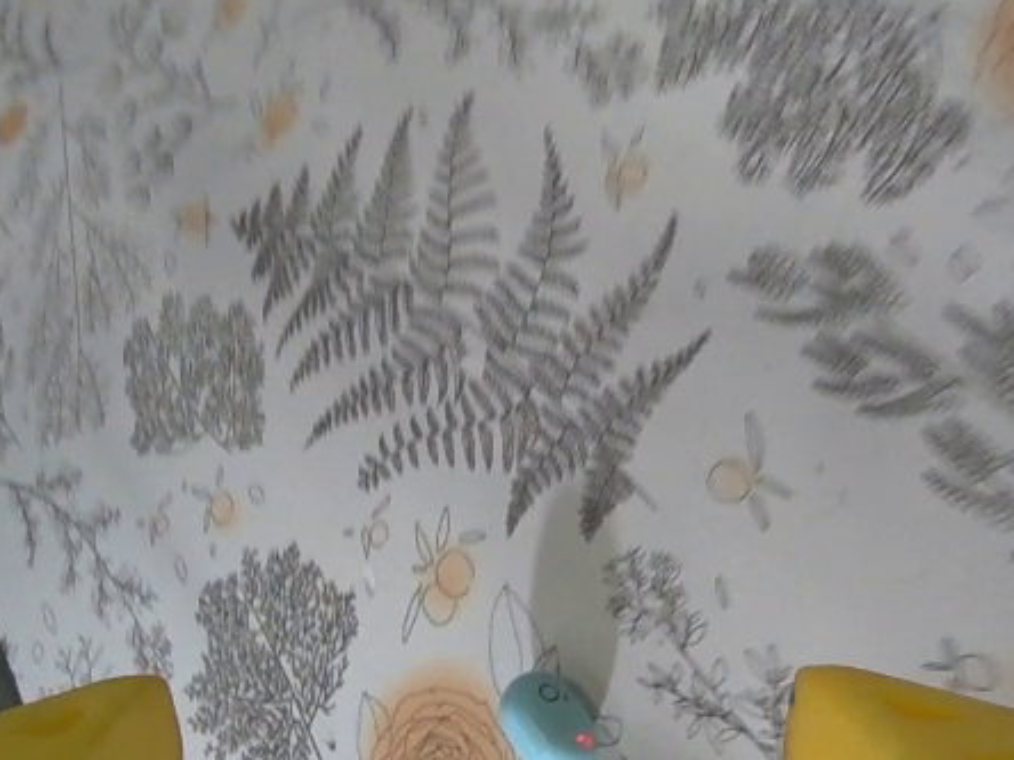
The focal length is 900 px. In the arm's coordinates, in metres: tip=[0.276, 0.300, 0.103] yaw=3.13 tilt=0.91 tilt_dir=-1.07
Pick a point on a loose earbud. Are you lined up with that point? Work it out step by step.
Loose earbud: pixel (549, 722)
Going straight down, the gripper lands at: (739, 690)
Error right in the image ≈ -0.034 m
Error up in the image ≈ -0.004 m
Image right, in the arm's axes = (cos(yaw), sin(yaw)) = (cos(3.13), sin(3.13)) = (-1.000, 0.012)
Image up, in the arm's axes = (-sin(yaw), cos(yaw)) = (-0.012, -1.000)
Move = error right × image right + error up × image up = -0.034 × (-1.000, 0.012) + (-0.004) × (-0.012, -1.000) = (0.034, 0.004) m
Target = tip + move = (0.276, 0.300) + (0.034, 0.004) = (0.310, 0.304) m
Length of the move = √(0.034² + 0.004²) = 0.034 m
Lined up (within 0.02 m)? 0.034 ≥ 0.02, so no
